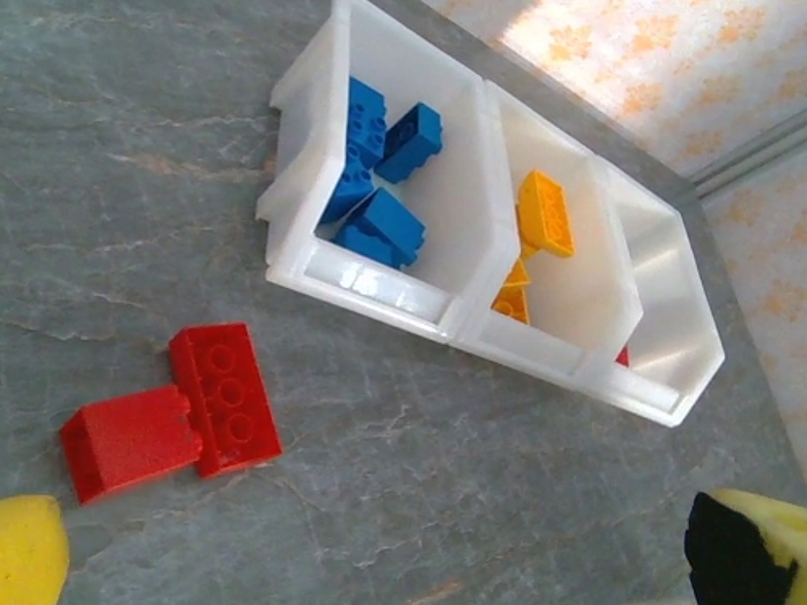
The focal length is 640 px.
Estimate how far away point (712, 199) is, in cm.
88.7
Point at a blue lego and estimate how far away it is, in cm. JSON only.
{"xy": [351, 190], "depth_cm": 35.8}
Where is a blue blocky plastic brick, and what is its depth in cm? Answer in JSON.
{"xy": [416, 135], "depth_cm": 40.8}
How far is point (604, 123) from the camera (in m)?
0.761
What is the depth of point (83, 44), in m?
0.338
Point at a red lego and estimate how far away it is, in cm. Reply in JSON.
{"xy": [130, 440], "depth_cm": 23.4}
